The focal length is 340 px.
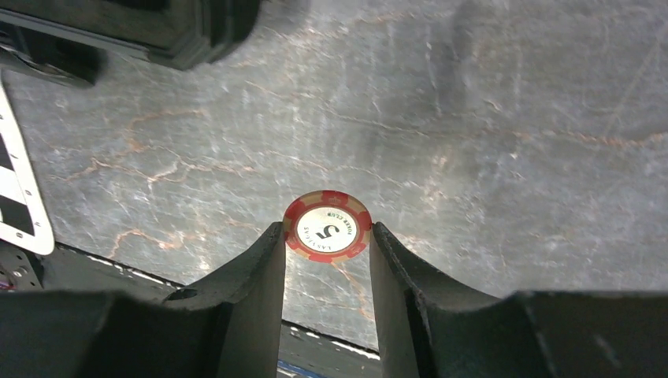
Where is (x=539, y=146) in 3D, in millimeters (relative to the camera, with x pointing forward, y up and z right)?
(165, 22, 101)

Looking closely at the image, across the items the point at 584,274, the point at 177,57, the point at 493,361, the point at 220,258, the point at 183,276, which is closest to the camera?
the point at 493,361

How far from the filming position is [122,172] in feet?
0.83

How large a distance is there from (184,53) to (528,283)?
22.1 centimetres

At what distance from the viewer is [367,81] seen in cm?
17.1

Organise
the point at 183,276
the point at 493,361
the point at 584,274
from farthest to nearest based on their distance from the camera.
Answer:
the point at 183,276 > the point at 584,274 > the point at 493,361

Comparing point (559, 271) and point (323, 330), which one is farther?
point (323, 330)

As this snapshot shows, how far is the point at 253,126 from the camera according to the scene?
0.20 m

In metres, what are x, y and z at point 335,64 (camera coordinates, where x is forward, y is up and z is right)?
(0.170, 0.063, 0.002)

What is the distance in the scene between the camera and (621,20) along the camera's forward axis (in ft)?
0.43

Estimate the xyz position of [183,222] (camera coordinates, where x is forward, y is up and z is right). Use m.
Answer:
(0.262, -0.025, -0.115)

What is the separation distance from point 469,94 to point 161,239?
0.25 m

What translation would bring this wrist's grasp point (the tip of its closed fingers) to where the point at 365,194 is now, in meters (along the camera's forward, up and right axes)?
(0.056, 0.014, 0.022)

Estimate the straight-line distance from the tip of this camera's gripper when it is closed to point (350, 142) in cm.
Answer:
6.1

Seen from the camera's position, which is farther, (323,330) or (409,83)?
(323,330)

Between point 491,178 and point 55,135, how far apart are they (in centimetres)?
30.0

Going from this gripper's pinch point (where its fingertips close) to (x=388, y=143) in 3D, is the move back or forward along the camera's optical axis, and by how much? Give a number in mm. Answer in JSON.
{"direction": "forward", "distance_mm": 35}

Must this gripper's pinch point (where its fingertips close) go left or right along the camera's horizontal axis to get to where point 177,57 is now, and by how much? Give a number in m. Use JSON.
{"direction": "left", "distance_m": 0.057}

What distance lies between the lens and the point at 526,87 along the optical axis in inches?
6.03

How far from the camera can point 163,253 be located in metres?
0.29

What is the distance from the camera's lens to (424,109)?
17.1 cm

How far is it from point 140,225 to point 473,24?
27.5cm

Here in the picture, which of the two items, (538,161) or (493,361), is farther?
(538,161)

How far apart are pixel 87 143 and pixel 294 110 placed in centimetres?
16.8

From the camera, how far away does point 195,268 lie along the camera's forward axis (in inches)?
11.35

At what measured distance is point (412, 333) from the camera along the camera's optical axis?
6.5 cm

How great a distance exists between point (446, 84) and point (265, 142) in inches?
4.20
